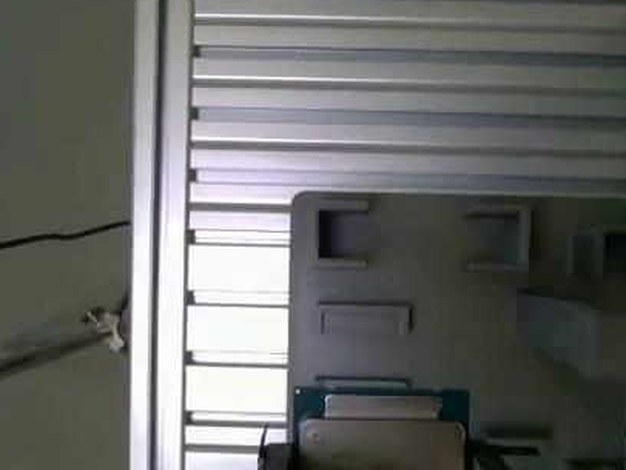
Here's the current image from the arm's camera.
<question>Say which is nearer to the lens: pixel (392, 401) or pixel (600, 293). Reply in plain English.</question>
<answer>In the comparison between pixel (392, 401) and pixel (600, 293), the closer to the camera is pixel (392, 401).</answer>
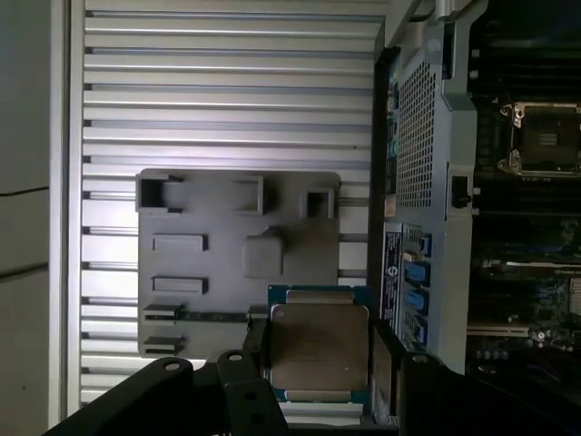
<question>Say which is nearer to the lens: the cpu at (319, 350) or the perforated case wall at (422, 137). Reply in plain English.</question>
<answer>In the comparison between the cpu at (319, 350) and the perforated case wall at (422, 137), the closer to the camera is the cpu.</answer>
